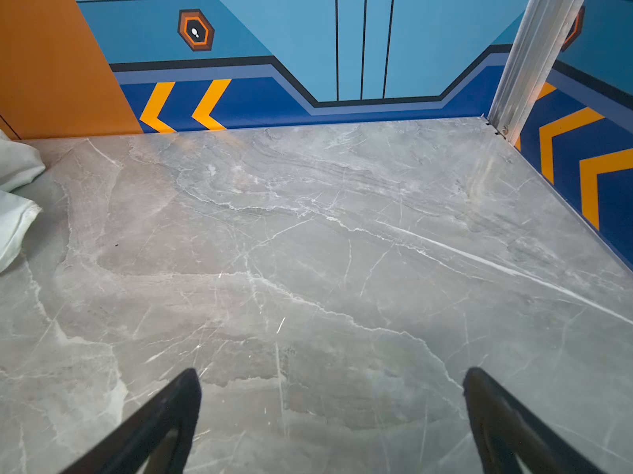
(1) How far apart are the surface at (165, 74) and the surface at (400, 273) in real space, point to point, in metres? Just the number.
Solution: 0.425
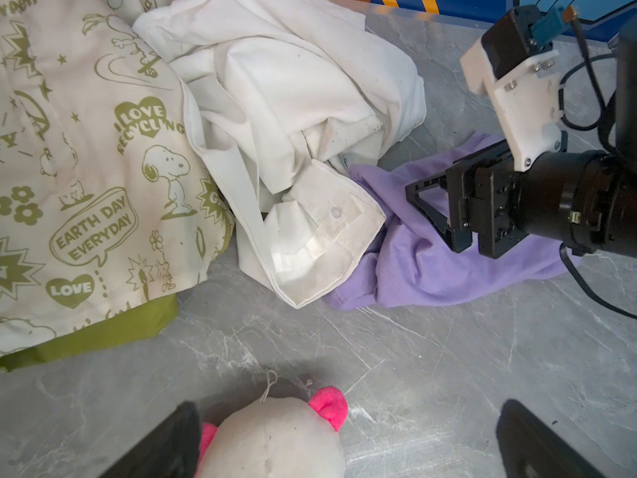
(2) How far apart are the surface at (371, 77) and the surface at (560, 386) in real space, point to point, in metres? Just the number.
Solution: 0.451
